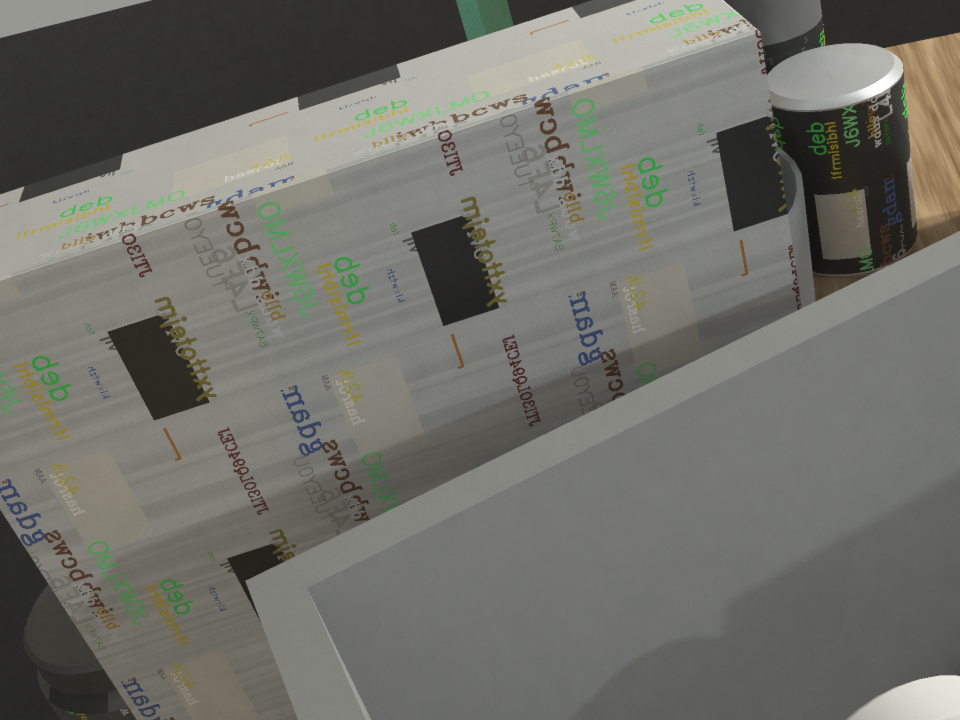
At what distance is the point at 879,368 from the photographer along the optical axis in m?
0.308

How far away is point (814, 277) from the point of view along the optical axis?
70.4cm

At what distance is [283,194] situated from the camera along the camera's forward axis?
0.294m

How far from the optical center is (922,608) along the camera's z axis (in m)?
0.357

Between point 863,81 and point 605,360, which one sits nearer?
point 605,360

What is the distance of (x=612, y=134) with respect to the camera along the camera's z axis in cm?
29.9

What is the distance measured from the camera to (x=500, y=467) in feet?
0.939

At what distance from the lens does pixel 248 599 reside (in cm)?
35.6

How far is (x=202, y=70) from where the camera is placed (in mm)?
4240

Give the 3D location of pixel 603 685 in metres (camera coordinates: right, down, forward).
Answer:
(0.032, 0.084, 0.321)

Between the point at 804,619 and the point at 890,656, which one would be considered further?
the point at 890,656

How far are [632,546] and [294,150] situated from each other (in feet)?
0.419

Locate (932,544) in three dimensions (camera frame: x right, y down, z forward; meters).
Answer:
(0.126, 0.051, 0.346)

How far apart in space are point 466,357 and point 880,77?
0.402 meters

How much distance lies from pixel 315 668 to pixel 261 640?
0.397 ft

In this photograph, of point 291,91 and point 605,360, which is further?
point 291,91

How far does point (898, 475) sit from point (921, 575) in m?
0.040
